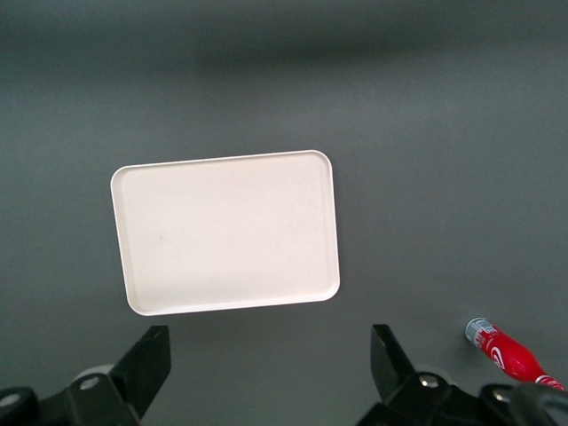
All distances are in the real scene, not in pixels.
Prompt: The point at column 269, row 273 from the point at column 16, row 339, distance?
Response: about 47.5 centimeters

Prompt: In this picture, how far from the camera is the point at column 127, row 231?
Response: about 59.8 centimeters

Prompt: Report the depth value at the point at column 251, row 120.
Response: about 58.4 centimeters

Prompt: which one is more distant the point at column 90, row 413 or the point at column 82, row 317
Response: the point at column 82, row 317

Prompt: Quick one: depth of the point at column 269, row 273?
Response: about 61.4 centimeters

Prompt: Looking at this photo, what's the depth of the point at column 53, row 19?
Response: about 55.6 centimeters

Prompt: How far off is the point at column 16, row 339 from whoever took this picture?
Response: about 61.5 centimeters

